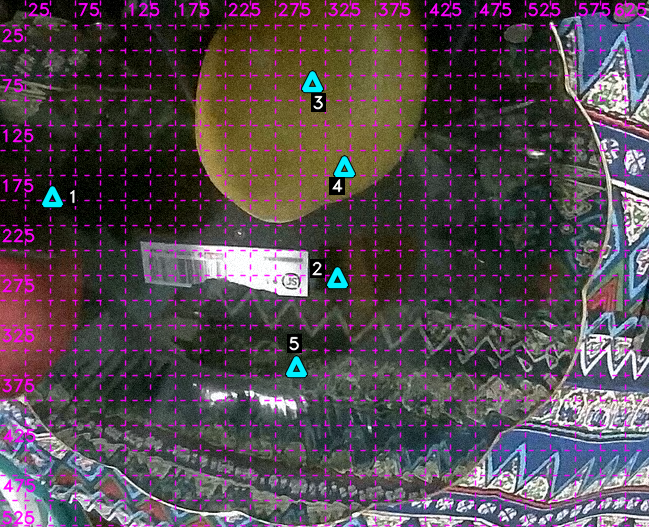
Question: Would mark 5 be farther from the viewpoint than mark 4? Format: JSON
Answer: {"answer": true}

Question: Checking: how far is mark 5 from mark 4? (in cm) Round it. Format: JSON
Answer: {"answer_cm": 12}

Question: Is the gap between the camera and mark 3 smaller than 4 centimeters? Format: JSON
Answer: {"answer": false}

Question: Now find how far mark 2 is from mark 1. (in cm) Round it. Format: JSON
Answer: {"answer_cm": 13}

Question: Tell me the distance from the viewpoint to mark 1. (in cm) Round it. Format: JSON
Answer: {"answer_cm": 15}

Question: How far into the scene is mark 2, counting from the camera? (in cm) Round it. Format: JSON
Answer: {"answer_cm": 16}

